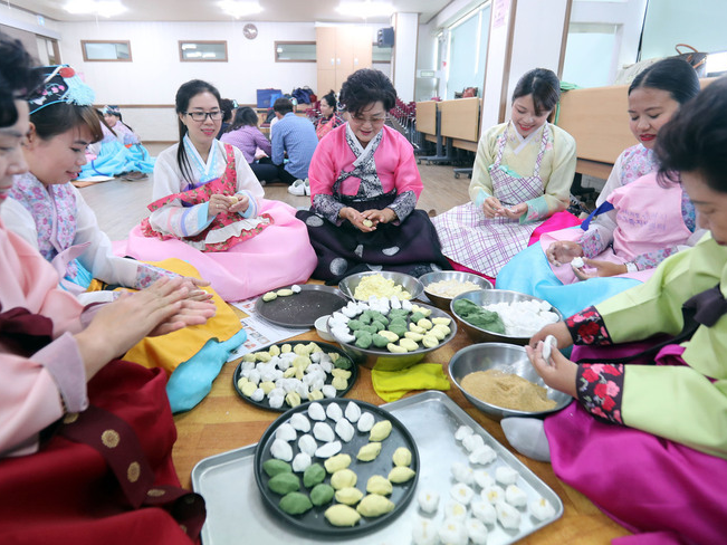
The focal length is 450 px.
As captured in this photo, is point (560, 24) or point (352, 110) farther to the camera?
point (560, 24)

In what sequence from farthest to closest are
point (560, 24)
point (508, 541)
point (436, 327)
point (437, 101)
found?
point (437, 101) > point (560, 24) > point (436, 327) > point (508, 541)

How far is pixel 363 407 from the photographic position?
1190 mm

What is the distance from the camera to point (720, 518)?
83 cm

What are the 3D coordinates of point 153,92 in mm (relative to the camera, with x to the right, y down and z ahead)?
(-5280, -4525, 11038)

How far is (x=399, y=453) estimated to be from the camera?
1.04 metres

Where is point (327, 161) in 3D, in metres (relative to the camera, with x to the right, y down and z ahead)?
(-0.19, -0.59, 2.37)

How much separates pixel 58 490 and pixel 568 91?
160 inches

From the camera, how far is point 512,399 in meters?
1.25

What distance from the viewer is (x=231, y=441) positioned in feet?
4.00

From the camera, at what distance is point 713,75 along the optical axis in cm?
366

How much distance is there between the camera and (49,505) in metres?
0.69

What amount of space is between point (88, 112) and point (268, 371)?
97 centimetres

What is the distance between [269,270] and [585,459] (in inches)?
61.6

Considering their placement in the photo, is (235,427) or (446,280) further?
(446,280)

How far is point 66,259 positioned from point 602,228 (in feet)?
6.89

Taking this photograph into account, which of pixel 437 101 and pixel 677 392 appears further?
pixel 437 101

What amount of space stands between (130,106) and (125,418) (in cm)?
1251

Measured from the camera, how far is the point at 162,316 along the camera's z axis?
39.8 inches

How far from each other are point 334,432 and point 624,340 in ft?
2.64

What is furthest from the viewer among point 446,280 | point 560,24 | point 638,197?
point 560,24

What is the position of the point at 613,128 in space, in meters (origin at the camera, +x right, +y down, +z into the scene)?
(1.73, -1.00, 3.16)

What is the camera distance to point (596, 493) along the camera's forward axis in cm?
99
